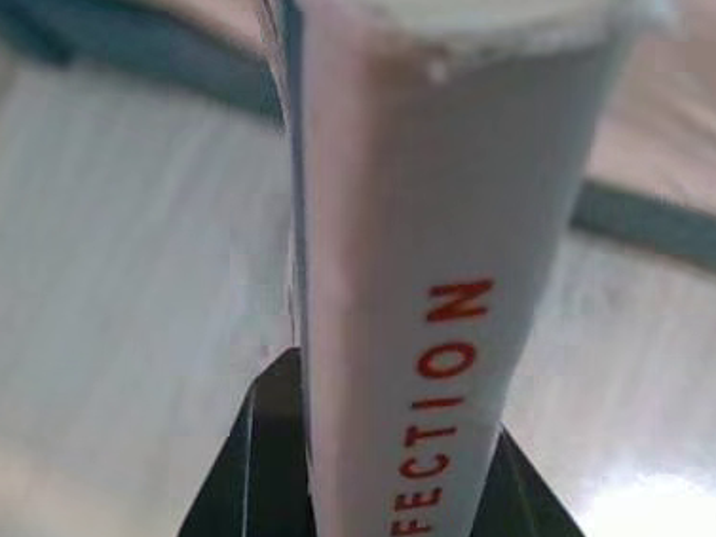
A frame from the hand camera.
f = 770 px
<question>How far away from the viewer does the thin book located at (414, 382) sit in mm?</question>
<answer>53</answer>
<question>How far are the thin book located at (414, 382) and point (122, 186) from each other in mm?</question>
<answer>828</answer>
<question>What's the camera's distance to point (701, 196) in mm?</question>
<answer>469</answer>
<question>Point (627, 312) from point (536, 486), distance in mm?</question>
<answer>652</answer>
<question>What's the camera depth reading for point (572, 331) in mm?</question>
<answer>697</answer>
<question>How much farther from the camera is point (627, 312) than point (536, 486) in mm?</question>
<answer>615</answer>
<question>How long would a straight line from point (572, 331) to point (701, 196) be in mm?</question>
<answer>248</answer>
